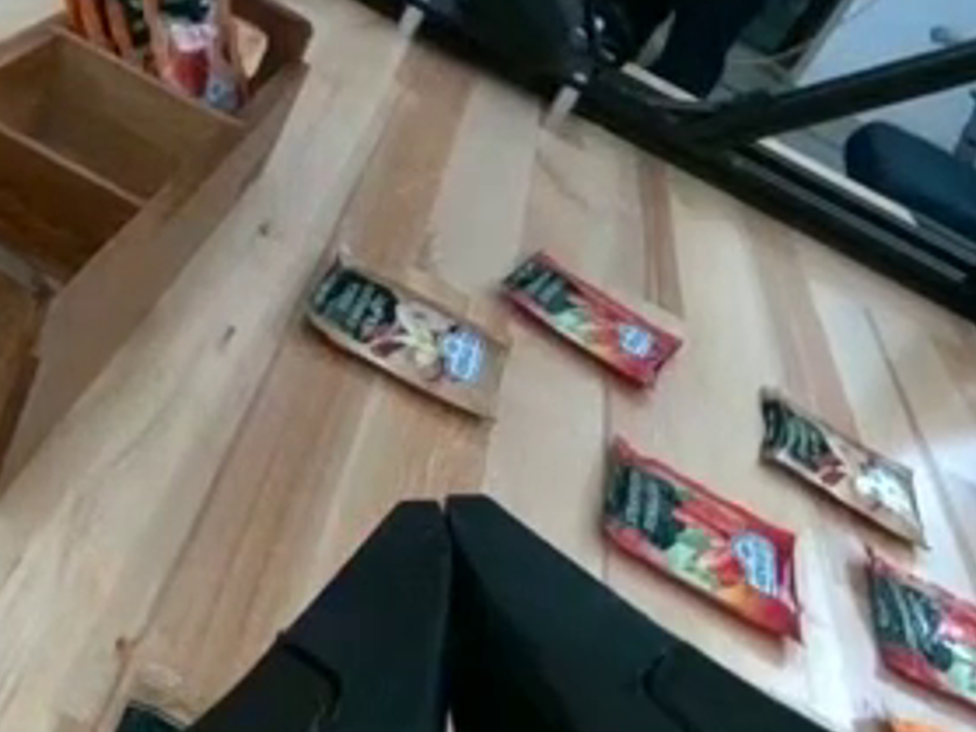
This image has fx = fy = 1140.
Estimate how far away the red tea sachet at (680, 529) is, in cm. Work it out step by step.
Real span ≈ 7.4 cm
Endpoints: (605, 488), (795, 592)
Span in the image = √((795 − 605)² + (592 − 488)²) = 217 px
Distance = focal length × real span / span in the image = 1140 × 7.4 / 217 = 38.9 cm
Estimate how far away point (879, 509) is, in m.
0.46
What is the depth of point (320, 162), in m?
0.50
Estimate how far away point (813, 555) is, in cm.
42.2
